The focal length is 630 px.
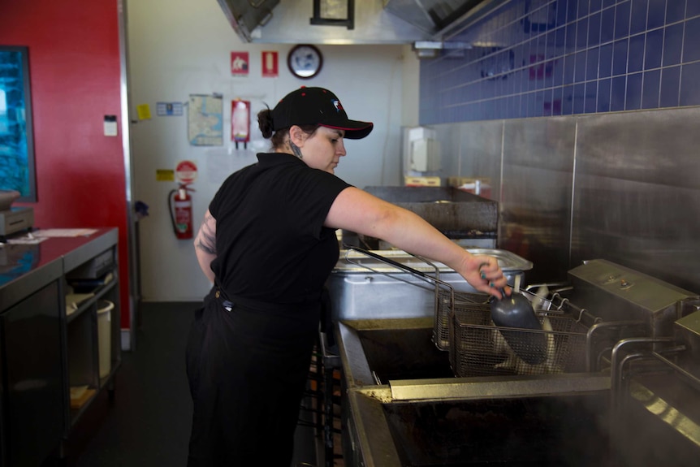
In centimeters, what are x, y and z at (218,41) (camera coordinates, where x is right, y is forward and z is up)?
(-114, 543, 165)

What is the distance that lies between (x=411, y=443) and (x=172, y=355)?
3167 millimetres

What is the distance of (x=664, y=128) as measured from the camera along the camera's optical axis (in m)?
1.75

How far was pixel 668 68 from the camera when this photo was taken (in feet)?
5.74

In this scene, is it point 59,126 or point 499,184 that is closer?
point 499,184

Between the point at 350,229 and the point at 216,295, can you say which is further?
the point at 216,295

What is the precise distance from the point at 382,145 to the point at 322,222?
13.9 feet

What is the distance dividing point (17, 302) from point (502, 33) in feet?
7.95

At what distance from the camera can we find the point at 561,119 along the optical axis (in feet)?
7.80

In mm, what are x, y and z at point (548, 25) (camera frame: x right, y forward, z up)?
(788, 2504, 825)

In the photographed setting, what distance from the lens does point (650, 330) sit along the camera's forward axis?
1.54 metres

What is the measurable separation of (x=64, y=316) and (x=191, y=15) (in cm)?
342

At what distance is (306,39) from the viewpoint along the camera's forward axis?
4.15 m

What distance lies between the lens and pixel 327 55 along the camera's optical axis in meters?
5.54

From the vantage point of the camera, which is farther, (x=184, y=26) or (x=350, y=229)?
(x=184, y=26)

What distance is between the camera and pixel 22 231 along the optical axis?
11.0 feet

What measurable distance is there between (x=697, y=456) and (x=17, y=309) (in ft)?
7.17

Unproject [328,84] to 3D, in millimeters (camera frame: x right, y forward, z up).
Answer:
(-191, 5602, 1327)

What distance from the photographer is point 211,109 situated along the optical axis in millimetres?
5492

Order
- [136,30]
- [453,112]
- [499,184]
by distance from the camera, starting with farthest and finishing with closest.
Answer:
[136,30]
[453,112]
[499,184]

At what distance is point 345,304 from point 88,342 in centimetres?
181

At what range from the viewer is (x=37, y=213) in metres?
4.26

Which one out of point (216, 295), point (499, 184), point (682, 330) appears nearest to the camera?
point (682, 330)
